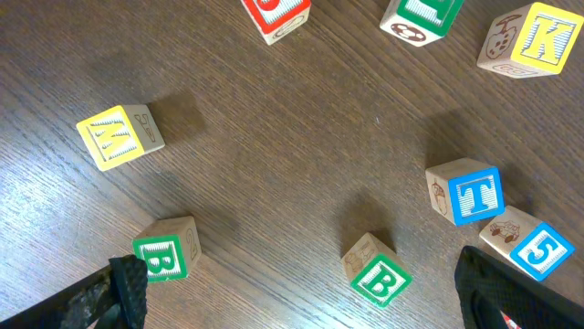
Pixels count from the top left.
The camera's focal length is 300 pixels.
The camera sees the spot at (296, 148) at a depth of 20.0 cm.
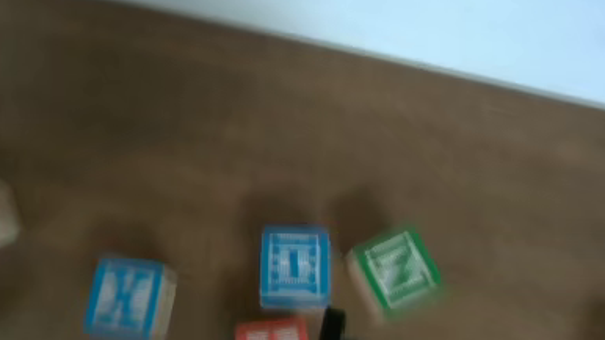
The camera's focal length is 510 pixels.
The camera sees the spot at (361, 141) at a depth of 27.8 cm.
